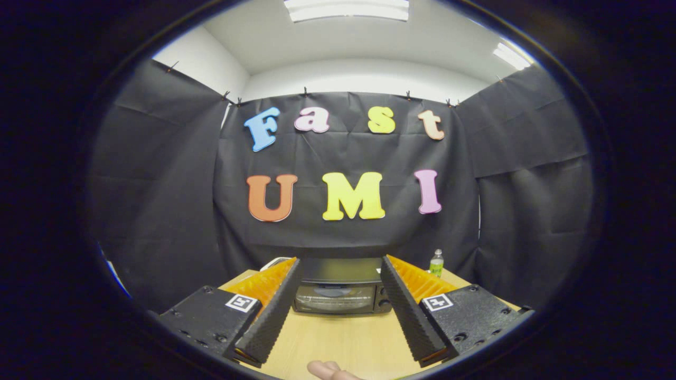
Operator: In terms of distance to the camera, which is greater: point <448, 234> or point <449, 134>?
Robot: point <449, 134>
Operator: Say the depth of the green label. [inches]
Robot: approximately 22.9 inches
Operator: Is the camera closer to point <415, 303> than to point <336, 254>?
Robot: yes
